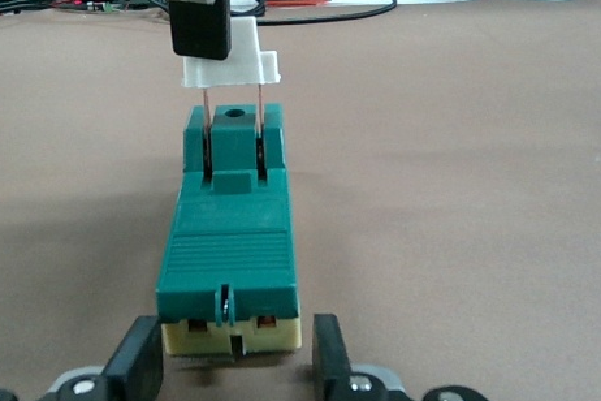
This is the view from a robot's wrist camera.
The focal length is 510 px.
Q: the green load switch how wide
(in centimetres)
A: roughly 4.3 centimeters
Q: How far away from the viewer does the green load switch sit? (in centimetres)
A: roughly 16.5 centimeters
